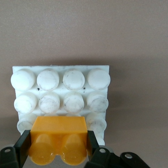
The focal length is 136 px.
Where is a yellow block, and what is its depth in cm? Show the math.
Pixel: (59, 134)
Edge pixels: (31, 140), (87, 140)
Size in pixels = 87 - 31 = 56 px
Physical size ≈ 5.8 cm
Distance = focal length * physical size / size in pixels = 136 * 5.8 / 56 = 14.1 cm
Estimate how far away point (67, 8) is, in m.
0.165
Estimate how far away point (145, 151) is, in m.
0.227
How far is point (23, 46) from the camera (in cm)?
17.8
